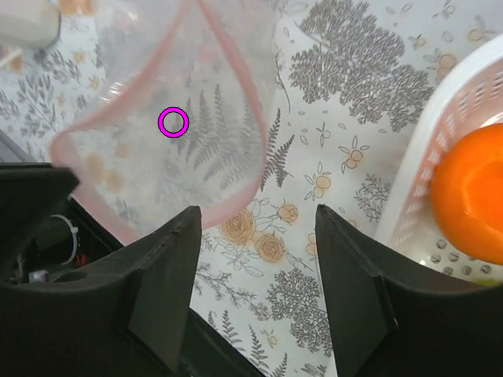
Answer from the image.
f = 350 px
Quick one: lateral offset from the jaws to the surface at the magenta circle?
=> In the left-right direction, the surface at the magenta circle is displaced from the claw by 86 mm left.
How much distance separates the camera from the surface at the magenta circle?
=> The distance between the lens and the surface at the magenta circle is 342 mm.
